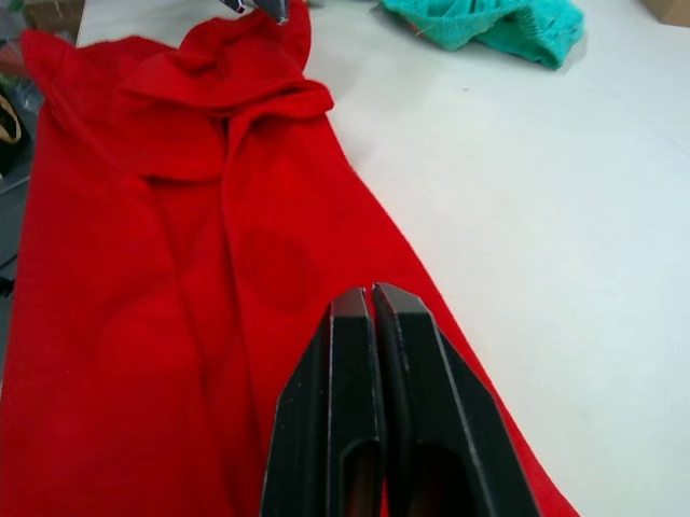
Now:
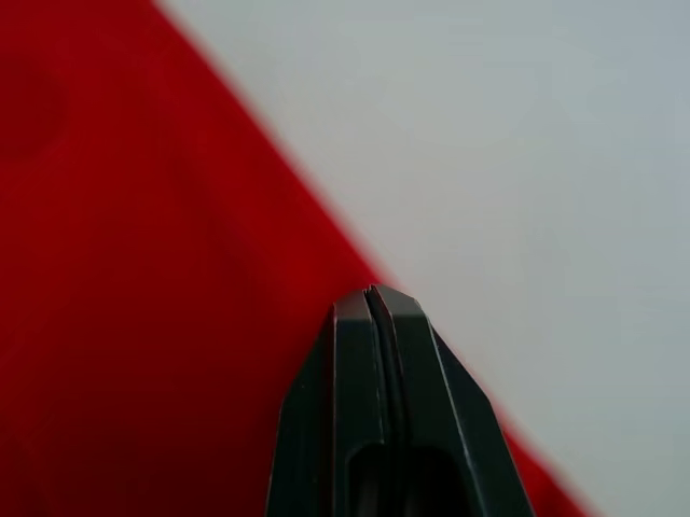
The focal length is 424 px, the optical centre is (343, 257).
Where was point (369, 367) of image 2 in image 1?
on the gripper
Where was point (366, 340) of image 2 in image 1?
on the gripper
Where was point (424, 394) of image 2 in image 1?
on the gripper
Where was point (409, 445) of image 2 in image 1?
on the gripper
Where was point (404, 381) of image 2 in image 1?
on the gripper
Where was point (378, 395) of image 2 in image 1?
on the gripper
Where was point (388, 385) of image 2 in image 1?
on the gripper
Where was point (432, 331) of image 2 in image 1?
on the gripper
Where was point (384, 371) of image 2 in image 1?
on the gripper
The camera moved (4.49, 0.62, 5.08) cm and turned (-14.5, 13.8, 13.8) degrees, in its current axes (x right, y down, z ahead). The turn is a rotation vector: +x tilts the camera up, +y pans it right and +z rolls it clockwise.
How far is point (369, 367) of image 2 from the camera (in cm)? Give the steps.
Same point in image 1: it moves with the camera, so can't triangulate
Estimated depth ≈ 6.3 cm
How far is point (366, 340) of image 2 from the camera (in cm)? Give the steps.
Same point in image 1: it moves with the camera, so can't triangulate
Estimated depth ≈ 6.7 cm
